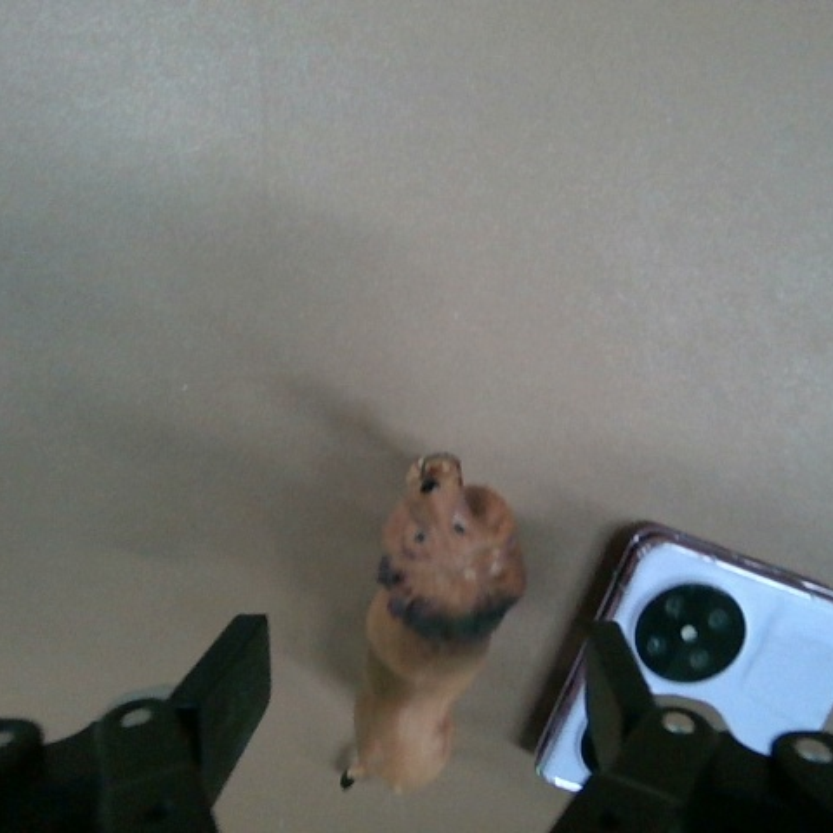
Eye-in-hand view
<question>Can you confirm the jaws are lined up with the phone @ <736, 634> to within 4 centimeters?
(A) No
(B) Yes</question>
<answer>A</answer>
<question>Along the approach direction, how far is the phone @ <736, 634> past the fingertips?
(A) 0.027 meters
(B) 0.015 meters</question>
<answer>A</answer>
